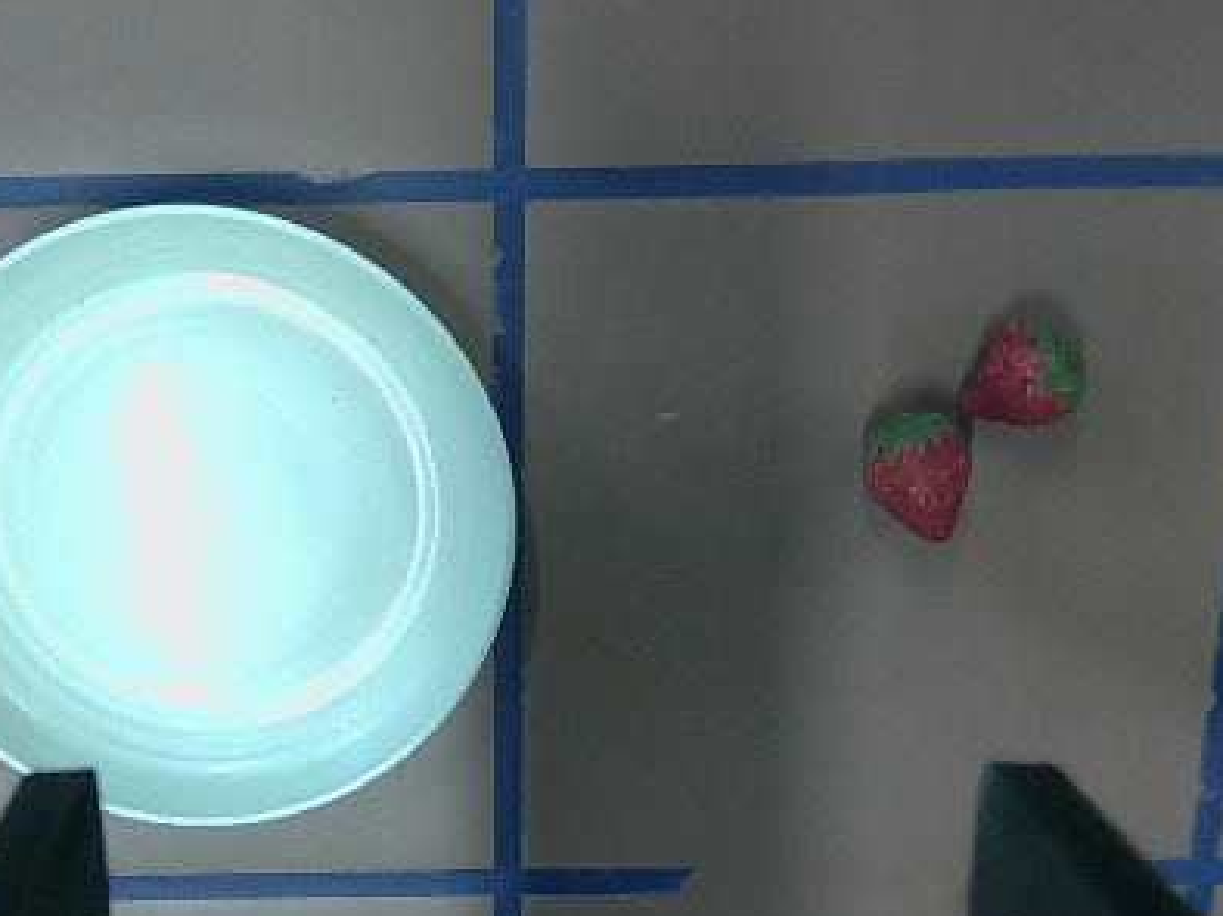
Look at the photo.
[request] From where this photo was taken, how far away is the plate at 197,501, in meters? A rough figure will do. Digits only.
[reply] 0.46
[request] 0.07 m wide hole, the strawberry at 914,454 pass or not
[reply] Yes.
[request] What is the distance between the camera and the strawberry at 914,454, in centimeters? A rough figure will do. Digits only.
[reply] 44
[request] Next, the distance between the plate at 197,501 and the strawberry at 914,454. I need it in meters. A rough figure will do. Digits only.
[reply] 0.22
